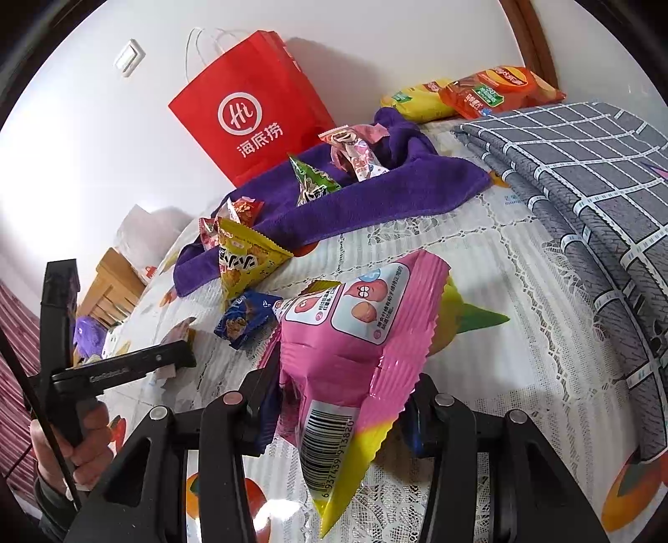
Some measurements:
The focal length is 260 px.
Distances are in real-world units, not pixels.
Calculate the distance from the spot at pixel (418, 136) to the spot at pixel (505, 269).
around 16.4 cm
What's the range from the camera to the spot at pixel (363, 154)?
around 22.9 cm
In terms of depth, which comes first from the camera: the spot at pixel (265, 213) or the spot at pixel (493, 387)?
the spot at pixel (493, 387)
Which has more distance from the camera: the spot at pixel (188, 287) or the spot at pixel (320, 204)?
the spot at pixel (188, 287)
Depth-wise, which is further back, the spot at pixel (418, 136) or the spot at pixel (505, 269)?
the spot at pixel (418, 136)
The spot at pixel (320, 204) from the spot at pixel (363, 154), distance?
around 7.5 cm
